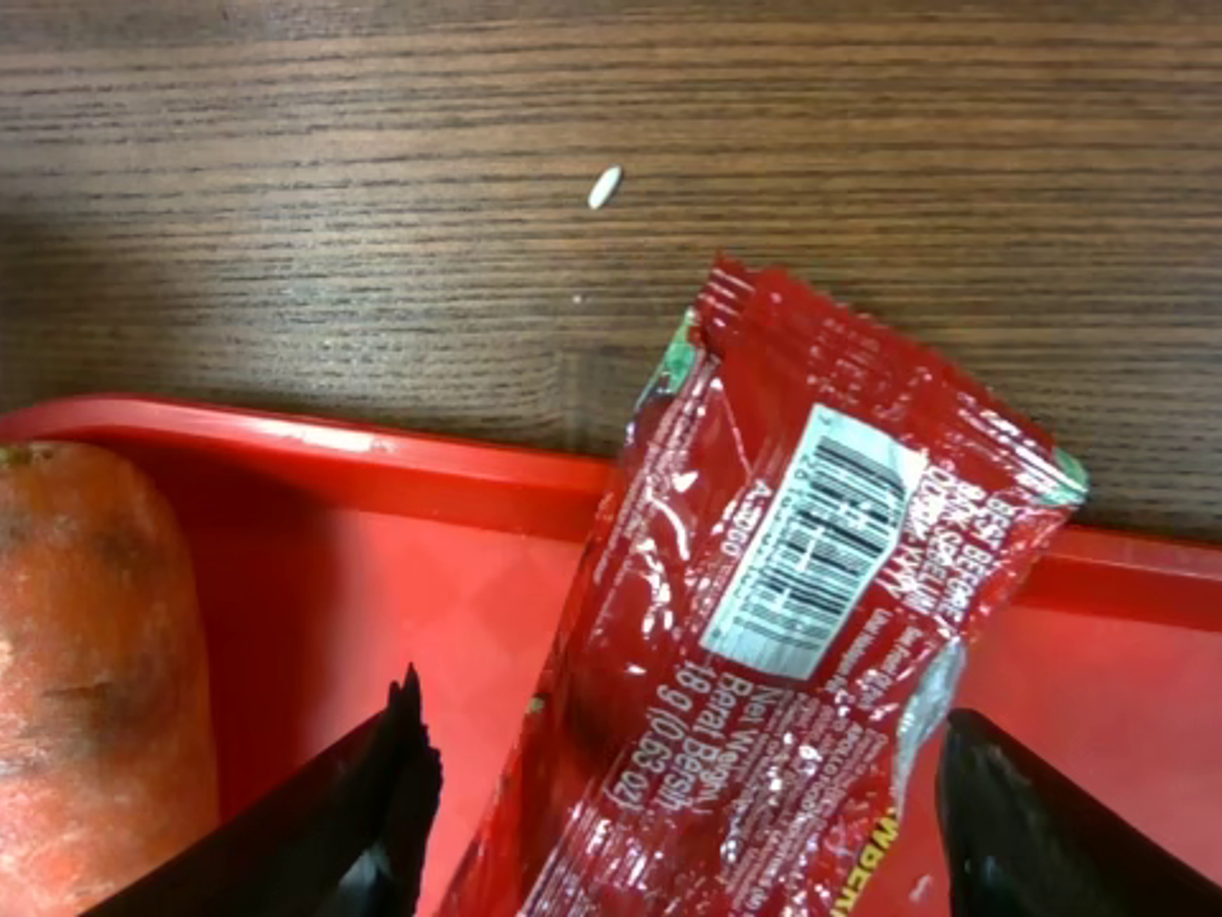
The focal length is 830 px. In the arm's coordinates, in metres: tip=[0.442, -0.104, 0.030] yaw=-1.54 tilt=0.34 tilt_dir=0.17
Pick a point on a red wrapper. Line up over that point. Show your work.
Red wrapper: at (841, 500)
Spot straight below the gripper: (682, 718)
Error right in the image ≈ 0.019 m
Error up in the image ≈ 0.028 m
Image right, in the arm's axes = (cos(yaw), sin(yaw)) = (cos(-1.54), sin(-1.54)) = (0.031, -1.000)
Image up, in the arm's axes = (-sin(yaw), cos(yaw)) = (1.000, 0.031)
Move = error right × image right + error up × image up = 0.019 × (0.031, -1.000) + 0.028 × (1.000, 0.031) = (0.029, -0.018) m
Target = tip + move = (0.442, -0.104) + (0.029, -0.018) = (0.471, -0.122) m
Distance to move = √(0.029² + (-0.018)²) = 0.034 m
Lined up already (within 0.02 m)? 0.034 ≥ 0.02, so no
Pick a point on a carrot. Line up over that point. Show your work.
Carrot: at (36, 632)
Spot straight below the gripper: (682, 718)
Error right in the image ≈ -0.076 m
Error up in the image ≈ 0.012 m
Image right, in the arm's axes = (cos(yaw), sin(yaw)) = (cos(-1.54), sin(-1.54)) = (0.031, -1.000)
Image up, in the arm's axes = (-sin(yaw), cos(yaw)) = (1.000, 0.031)
Move = error right × image right + error up × image up = -0.076 × (0.031, -1.000) + 0.012 × (1.000, 0.031) = (0.010, 0.076) m
Target = tip + move = (0.442, -0.104) + (0.010, 0.076) = (0.452, -0.028) m
Distance to move = √(0.010² + 0.076²) = 0.077 m
Lined up already (within 0.02 m)? 0.077 ≥ 0.02, so no
